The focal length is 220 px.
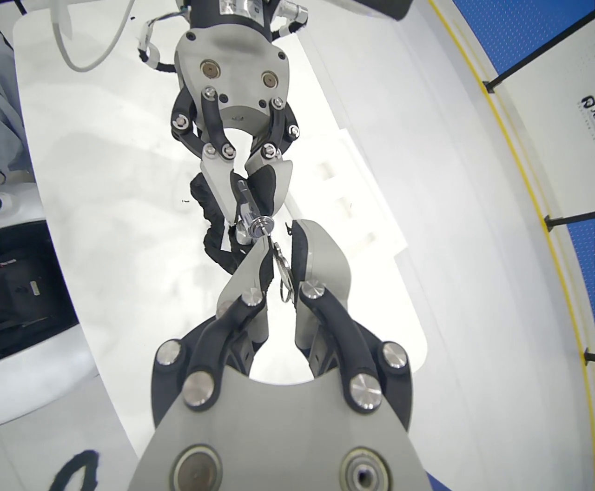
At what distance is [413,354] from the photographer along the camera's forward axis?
1.679 feet

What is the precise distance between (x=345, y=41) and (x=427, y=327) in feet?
6.20

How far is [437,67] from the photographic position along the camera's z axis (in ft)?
5.71

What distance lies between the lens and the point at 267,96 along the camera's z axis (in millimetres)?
157

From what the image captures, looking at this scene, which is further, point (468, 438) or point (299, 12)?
point (468, 438)

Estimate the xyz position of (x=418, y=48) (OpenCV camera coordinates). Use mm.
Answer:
(1023, -1524, 1692)

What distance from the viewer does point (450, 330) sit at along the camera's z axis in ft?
4.33

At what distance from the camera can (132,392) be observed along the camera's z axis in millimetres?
325

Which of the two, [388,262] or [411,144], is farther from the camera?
[411,144]

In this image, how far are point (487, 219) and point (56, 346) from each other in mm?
2389

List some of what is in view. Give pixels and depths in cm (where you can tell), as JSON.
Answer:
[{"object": "small wire ring", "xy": [285, 289]}, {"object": "lock", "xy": [253, 226], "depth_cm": 15.6}, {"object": "key", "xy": [280, 261]}]

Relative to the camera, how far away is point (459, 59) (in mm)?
1885

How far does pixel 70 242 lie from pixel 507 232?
2.51 metres

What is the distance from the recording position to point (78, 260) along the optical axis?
0.33m

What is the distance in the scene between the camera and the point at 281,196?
0.526ft

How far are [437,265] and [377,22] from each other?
1.84 meters

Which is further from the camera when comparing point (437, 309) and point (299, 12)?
point (437, 309)

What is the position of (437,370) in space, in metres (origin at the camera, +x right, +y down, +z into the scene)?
(0.848, 0.791, 1.241)
